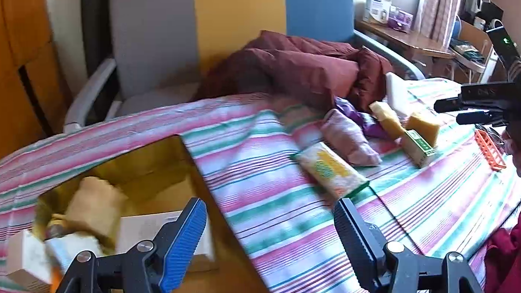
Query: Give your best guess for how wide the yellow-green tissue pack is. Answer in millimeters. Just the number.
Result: 48
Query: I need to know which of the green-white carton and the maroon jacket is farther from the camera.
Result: maroon jacket
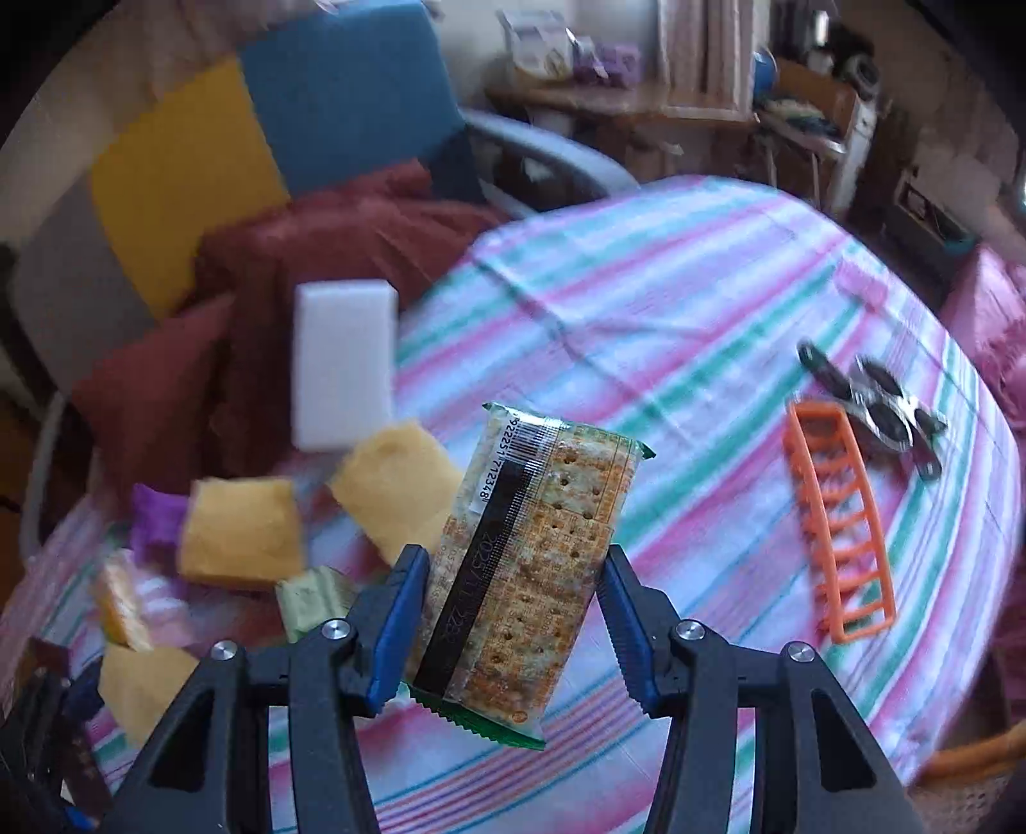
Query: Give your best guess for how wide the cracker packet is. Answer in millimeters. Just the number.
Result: 46
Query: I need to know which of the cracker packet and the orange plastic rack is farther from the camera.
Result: orange plastic rack
